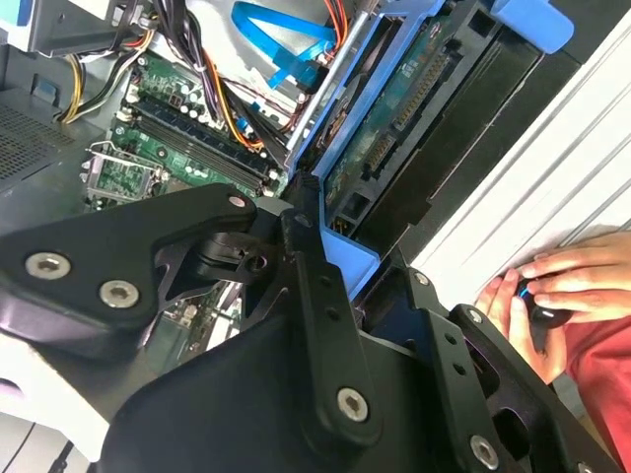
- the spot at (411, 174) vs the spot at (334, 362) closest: the spot at (334, 362)
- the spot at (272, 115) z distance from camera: 32.2 centimetres
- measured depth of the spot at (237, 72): 36.2 centimetres
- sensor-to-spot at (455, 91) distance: 10.3 centimetres
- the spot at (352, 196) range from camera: 12.4 centimetres
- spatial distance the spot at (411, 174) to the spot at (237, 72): 29.7 centimetres
